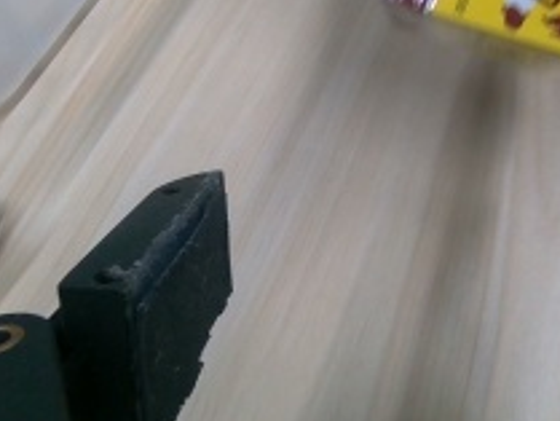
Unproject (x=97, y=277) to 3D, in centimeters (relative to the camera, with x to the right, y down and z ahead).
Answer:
(-1.9, 0.7, 6.8)

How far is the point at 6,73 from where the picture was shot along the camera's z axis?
17.5cm

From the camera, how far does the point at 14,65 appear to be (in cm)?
17.6

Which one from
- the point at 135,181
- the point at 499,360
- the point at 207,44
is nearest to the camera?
the point at 499,360

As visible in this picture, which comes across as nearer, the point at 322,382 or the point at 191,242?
the point at 191,242

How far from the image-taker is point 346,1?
20.4 cm

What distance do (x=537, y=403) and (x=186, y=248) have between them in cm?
10.3

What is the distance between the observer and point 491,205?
16.2cm

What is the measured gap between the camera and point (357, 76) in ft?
0.61

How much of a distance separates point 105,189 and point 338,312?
0.243 feet

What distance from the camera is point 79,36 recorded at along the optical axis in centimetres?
20.1

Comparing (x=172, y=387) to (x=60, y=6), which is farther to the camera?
(x=60, y=6)

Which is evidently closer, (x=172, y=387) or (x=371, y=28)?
(x=172, y=387)

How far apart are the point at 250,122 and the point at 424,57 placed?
6.3cm

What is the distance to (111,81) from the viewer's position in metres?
0.19

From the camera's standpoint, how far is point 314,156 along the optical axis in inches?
6.83

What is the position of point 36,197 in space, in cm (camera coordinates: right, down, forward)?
(-6.5, -0.4, 17.3)

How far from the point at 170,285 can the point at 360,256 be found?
0.300 ft

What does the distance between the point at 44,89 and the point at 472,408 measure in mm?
155

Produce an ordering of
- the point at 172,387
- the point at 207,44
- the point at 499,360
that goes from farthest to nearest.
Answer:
the point at 207,44, the point at 499,360, the point at 172,387

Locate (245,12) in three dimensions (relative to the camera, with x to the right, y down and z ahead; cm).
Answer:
(-1.2, -6.9, 20.3)

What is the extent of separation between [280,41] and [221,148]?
47mm

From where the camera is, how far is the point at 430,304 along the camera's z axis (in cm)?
15.0
